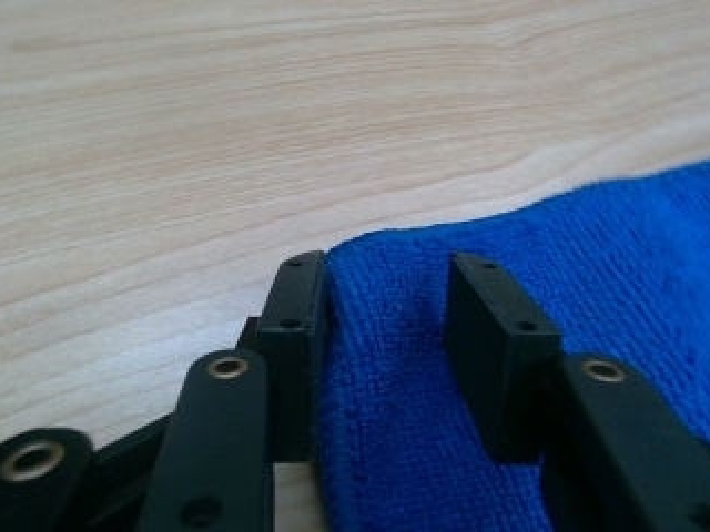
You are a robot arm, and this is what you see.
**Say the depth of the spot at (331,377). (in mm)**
About 89 millimeters

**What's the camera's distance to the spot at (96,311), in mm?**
About 115 millimeters

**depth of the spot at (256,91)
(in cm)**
About 15.7 centimeters

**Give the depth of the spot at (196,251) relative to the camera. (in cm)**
About 12.5 centimeters

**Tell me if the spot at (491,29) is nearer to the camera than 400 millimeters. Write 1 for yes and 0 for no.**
1

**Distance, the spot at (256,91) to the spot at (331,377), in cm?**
About 10.7 centimeters

